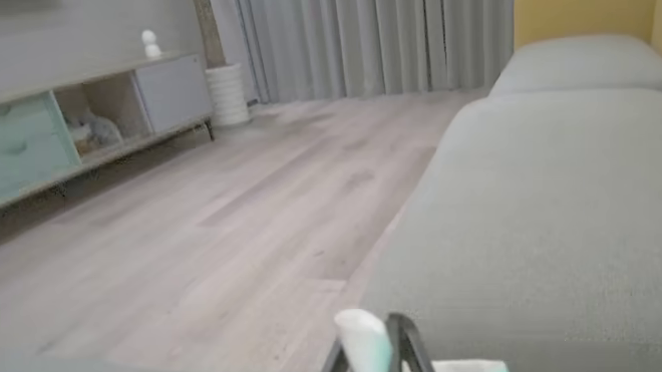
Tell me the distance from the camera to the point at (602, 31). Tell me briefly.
Its depth is about 2.36 metres.
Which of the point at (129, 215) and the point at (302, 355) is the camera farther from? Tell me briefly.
That's the point at (129, 215).
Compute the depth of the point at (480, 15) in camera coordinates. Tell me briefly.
Close to 3.33 metres.
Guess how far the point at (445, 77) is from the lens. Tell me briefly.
About 3.53 metres from the camera.
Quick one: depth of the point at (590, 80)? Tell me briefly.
The depth is 1.50 metres.
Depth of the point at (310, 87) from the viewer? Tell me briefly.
3.91 metres from the camera.
